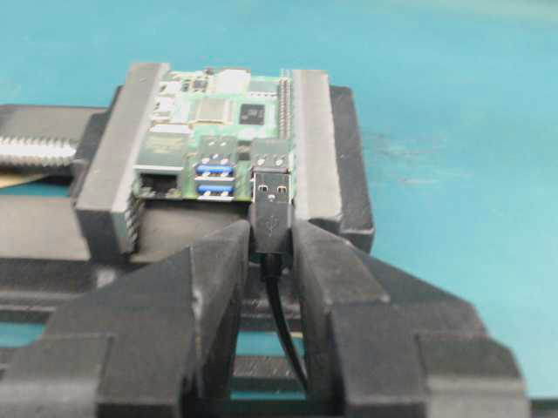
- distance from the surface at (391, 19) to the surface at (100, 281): 0.334 meters
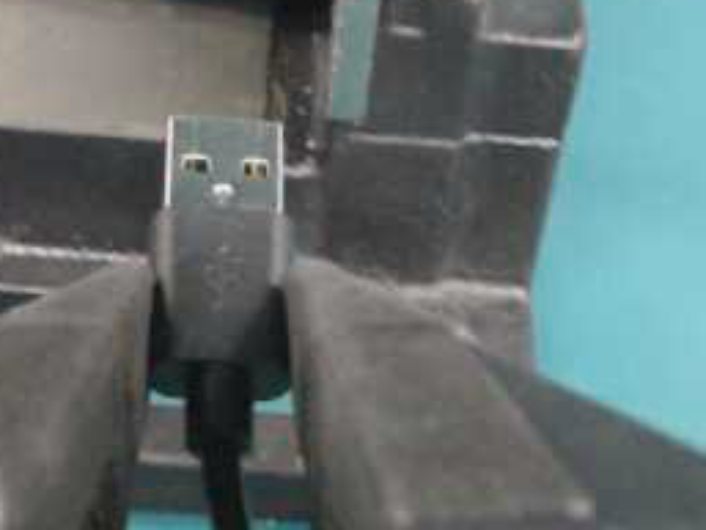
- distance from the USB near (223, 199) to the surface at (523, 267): 0.074 meters
